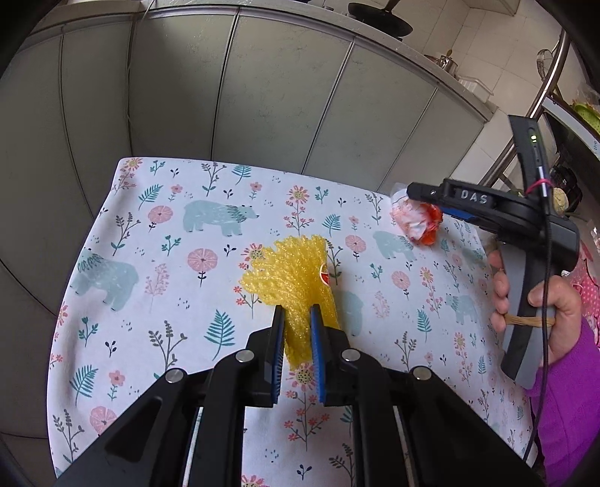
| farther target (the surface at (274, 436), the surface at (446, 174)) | the surface at (446, 174) |
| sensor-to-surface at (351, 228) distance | 229 mm |
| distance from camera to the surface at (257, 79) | 619 mm |
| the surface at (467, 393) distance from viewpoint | 151 mm |
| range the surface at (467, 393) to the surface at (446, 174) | 1209 mm |
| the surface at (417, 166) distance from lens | 972 mm |
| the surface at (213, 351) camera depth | 127 mm |
